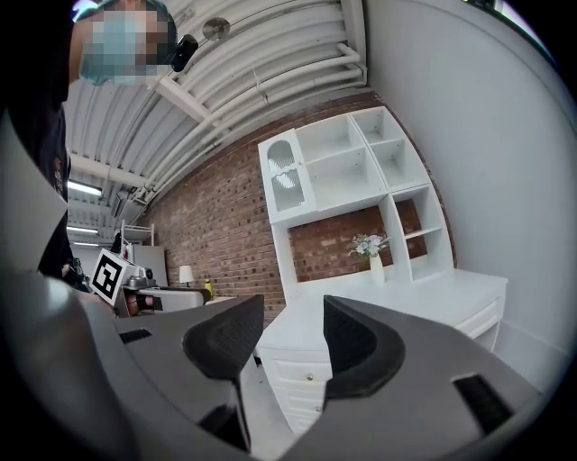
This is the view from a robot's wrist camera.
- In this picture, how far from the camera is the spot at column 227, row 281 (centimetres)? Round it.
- Approx. 133 cm.
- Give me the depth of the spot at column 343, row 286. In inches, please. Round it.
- Approx. 35 in.
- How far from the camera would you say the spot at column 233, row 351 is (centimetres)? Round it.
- Approx. 6 cm.
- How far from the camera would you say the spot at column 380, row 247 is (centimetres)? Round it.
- Approx. 69 cm.
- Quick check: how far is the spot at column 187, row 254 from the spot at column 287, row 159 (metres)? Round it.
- Approx. 1.81 m.
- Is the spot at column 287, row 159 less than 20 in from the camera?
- No.
